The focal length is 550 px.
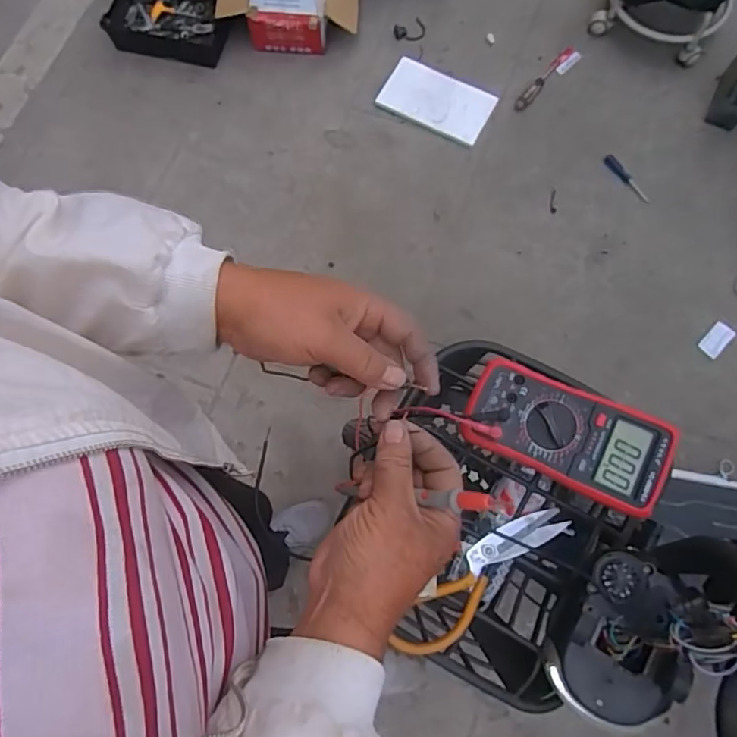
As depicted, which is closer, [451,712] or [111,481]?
[111,481]

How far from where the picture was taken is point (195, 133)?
158.9cm

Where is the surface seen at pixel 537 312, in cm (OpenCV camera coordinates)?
(41.7, -13.8, 134.9)

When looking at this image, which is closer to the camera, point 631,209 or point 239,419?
point 239,419

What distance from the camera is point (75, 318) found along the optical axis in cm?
31.3

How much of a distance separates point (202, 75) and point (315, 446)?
3.766 feet

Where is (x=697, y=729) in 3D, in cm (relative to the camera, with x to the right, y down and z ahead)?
(67.7, 74.1, 112.2)

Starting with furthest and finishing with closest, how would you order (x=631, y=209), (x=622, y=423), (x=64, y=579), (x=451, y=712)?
(x=631, y=209) → (x=451, y=712) → (x=622, y=423) → (x=64, y=579)

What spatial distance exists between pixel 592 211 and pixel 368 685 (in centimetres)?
148.2

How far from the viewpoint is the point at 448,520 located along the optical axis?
331 millimetres

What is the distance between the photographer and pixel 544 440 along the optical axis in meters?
0.508

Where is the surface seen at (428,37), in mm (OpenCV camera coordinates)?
(179, -981, 1618)

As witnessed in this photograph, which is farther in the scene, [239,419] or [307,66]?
[307,66]

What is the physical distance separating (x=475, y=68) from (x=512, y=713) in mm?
1679

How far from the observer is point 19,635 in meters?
0.177

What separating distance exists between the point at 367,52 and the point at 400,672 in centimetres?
165.3

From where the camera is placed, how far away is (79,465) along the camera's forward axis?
0.704 feet

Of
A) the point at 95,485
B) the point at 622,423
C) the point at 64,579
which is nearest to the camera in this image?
the point at 64,579

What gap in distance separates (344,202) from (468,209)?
0.333 meters

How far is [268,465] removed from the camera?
4.218 ft

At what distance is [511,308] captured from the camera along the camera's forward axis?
1.357 m

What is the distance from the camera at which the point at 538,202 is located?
148.7 centimetres

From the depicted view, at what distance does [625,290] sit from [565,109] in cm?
57.7
